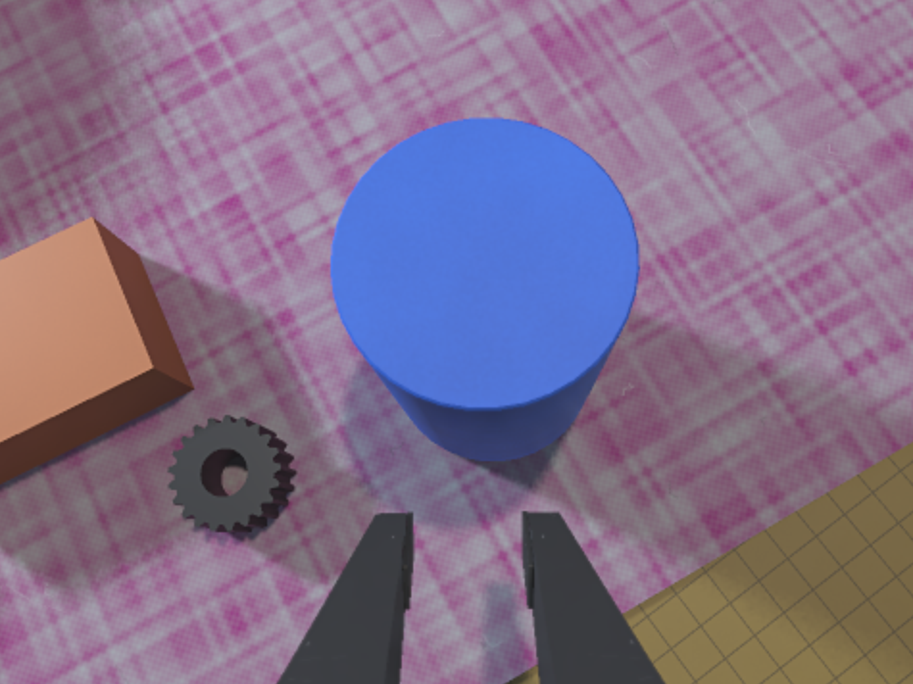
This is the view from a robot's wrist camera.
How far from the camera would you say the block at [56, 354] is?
19.8 cm
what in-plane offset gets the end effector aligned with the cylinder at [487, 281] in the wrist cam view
right 0.3 cm, then up 4.3 cm
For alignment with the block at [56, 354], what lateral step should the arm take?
left 9.4 cm
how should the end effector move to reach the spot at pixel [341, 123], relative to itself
left 3.4 cm, then up 5.1 cm, then forward 11.7 cm
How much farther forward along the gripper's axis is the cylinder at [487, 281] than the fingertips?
0.8 cm
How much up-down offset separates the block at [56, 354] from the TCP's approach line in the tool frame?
up 0.8 cm
